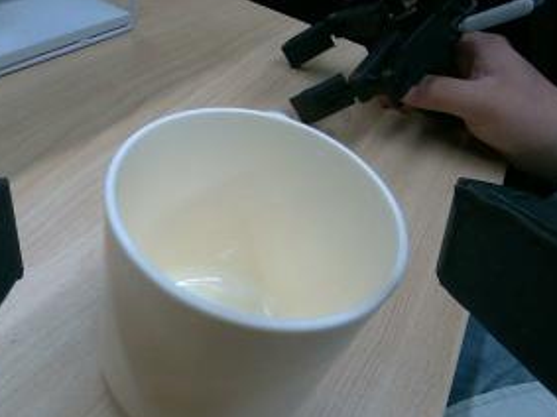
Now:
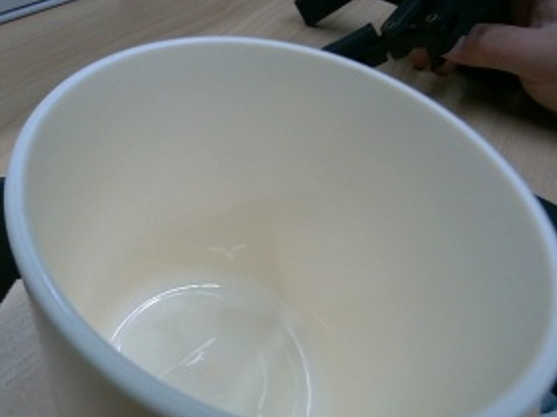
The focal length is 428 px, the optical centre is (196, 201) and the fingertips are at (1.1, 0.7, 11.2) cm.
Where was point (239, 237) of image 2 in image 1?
[229, 244]
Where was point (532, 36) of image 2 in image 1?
[469, 87]
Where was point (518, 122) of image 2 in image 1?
[465, 155]
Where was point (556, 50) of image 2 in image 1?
[488, 98]
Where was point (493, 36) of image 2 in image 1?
[438, 86]
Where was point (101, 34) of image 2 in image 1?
[117, 74]
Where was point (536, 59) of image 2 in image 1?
[473, 106]
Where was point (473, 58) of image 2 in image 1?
[425, 102]
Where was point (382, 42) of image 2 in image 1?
[349, 89]
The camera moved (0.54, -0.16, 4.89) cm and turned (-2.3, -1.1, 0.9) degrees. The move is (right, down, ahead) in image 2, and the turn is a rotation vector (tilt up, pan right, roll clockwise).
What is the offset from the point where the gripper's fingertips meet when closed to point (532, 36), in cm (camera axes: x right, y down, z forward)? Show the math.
Same point in image 1: (469, 87)
Lens distortion: small
With the camera's turn undone = (469, 87) rotated by (2.3, 1.1, -0.9) degrees = (482, 62)
Shift in x = 482 - 532 = -50 px
Pixels from centre = 482 - 196 = 286 px
Depth = (focal length · move right - pixels from centre · move ahead) / shift = (428 · 0.54 - 286 · 4.89) / (-50) = (231.12 - 1398.54) / (-50) = -1167.42 / (-50) = 23.3 cm
Right of the camera ≈ 18.5 cm
Down from the camera ≈ -9.2 cm
From the fingertips = (right, down, depth) - fingertips = (18.5, -9.2, 23.3) - (1.1, 0.7, 11.2) = (17.4, -9.9, 12.1) cm
Is that point where the fingertips would close? no
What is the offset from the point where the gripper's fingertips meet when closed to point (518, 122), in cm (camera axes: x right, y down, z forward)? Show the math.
Same point in image 1: (465, 155)
Lens distortion: small
With the camera's turn undone = (465, 155) rotated by (2.3, 1.1, -0.9) degrees = (477, 132)
Shift in x = 477 - 518 = -41 px
Pixels from centre = 477 - 196 = 281 px
Depth = (focal length · move right - pixels from centre · move ahead) / shift = (428 · 0.54 - 281 · 4.89) / (-41) = (231.12 - 1374.09) / (-41) = -1142.97 / (-41) = 27.9 cm
Right of the camera ≈ 21.3 cm
Down from the camera ≈ -5.2 cm
From the fingertips = (right, down, depth) - fingertips = (21.3, -5.2, 27.9) - (1.1, 0.7, 11.2) = (20.2, -5.9, 16.7) cm
Is that point where the fingertips would close? no
